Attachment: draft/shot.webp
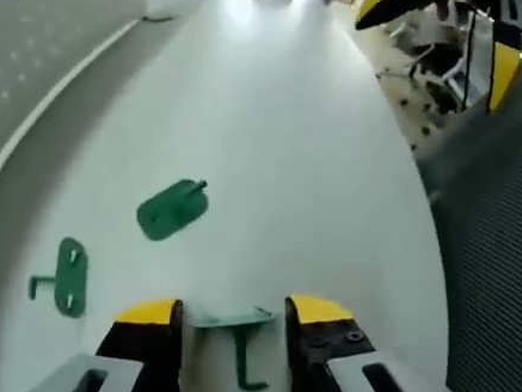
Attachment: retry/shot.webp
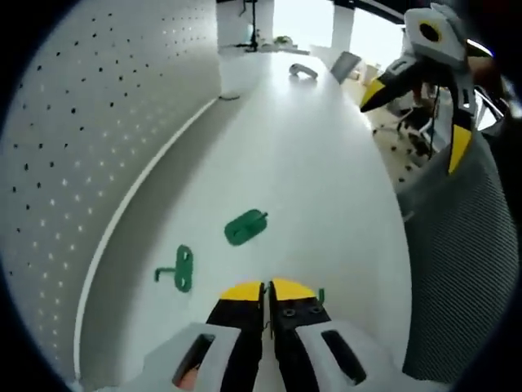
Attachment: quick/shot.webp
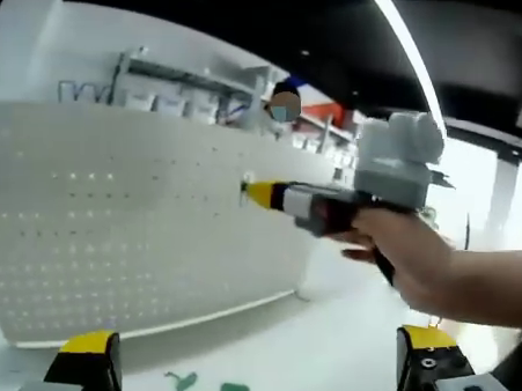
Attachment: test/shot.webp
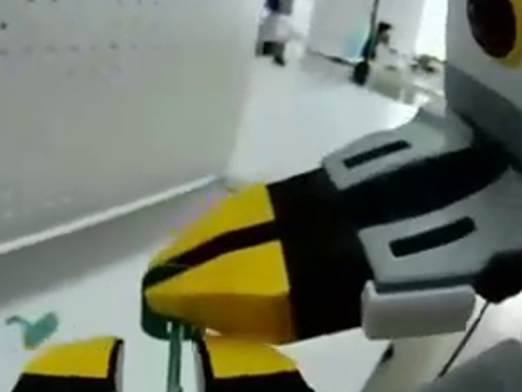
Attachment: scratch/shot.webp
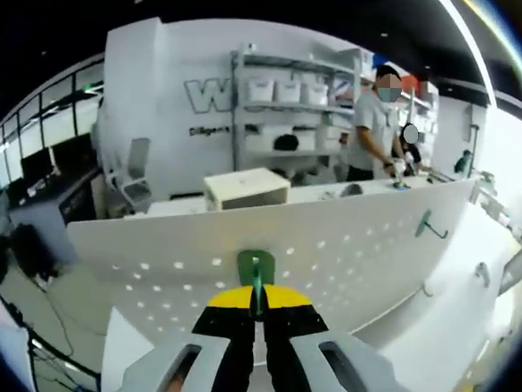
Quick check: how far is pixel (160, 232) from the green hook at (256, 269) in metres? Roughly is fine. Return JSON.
{"answer_m": 0.06}
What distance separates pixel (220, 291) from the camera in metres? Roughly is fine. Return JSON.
{"answer_m": 0.14}
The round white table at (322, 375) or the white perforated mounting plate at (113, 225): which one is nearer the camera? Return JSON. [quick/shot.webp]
{"answer": "white perforated mounting plate"}
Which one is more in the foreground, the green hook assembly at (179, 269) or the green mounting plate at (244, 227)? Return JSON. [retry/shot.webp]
{"answer": "green hook assembly"}
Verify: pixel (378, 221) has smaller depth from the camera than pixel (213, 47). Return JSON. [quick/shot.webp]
{"answer": true}
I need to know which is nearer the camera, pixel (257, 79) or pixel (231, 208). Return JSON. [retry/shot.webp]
{"answer": "pixel (231, 208)"}
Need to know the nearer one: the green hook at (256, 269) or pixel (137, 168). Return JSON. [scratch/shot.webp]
{"answer": "green hook at (256, 269)"}
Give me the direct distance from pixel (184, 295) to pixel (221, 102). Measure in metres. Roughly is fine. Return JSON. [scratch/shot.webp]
{"answer_m": 2.49}
